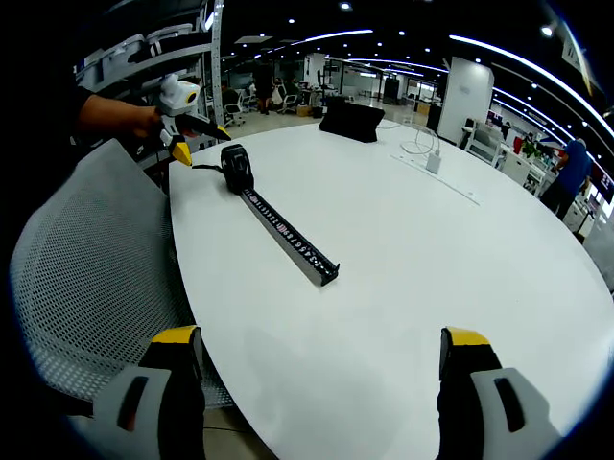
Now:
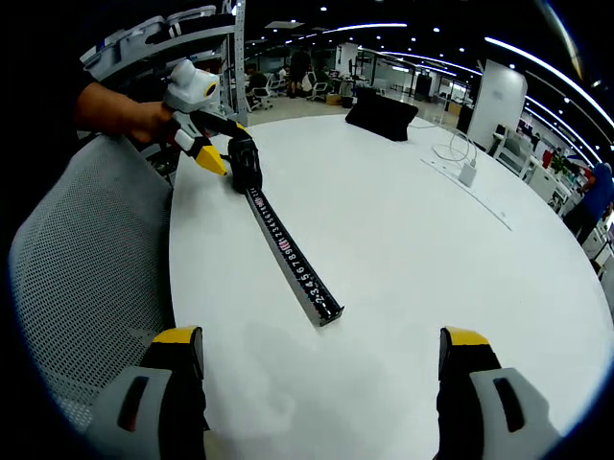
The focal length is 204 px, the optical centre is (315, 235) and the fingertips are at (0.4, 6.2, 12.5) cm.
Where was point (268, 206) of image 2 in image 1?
[262, 201]
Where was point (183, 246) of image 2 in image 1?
[187, 246]
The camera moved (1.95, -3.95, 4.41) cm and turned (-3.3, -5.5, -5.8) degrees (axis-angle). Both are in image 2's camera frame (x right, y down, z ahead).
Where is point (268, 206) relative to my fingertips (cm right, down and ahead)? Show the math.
Same point in image 1: (262, 201)
Lens distortion: small
Corrected for the turn = (262, 201) rotated by (3.3, 5.5, 5.8) degrees = (286, 185)
Disparity in y = 185 - 206 = -21 px
Pixels from centre = 185 - 235 = -50 px
Depth = (focal length * move down - pixels from centre * move ahead) / disparity = (204 * (-3.95) - (-50) * 4.41) / (-21) = (-805.8 - (-220.5)) / (-21) = -585.3 / (-21) = 27.9 cm
Right of the camera: about -6.6 cm
Down from the camera: about -4.1 cm
From the fingertips = (right, down, depth) - fingertips = (-6.6, -4.1, 27.9) - (0.4, 6.2, 12.5) = (-7.0, -10.3, 15.4) cm
Between the fingers? no
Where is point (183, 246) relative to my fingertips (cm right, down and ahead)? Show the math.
Same point in image 1: (187, 246)
Lens distortion: too large to triangulate
Depth: about 24.2 cm
Right of the camera: about -18.3 cm
Down from the camera: about 1.6 cm
From the fingertips = (right, down, depth) - fingertips = (-18.3, 1.6, 24.2) - (0.4, 6.2, 12.5) = (-18.7, -4.6, 11.7) cm
Between the fingers? no
